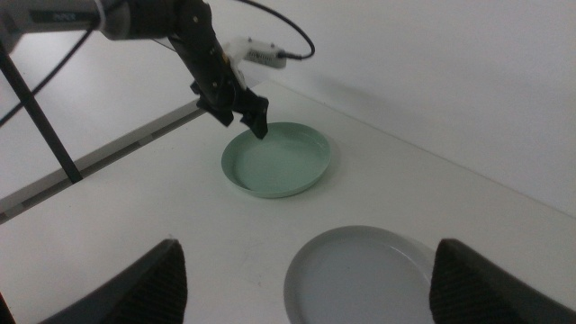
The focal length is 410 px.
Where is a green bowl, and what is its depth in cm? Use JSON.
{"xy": [274, 161], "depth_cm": 67.6}
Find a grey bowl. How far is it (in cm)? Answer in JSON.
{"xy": [359, 274], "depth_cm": 51.3}
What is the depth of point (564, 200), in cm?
55.2
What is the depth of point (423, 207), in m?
0.591
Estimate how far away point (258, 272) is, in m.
0.530
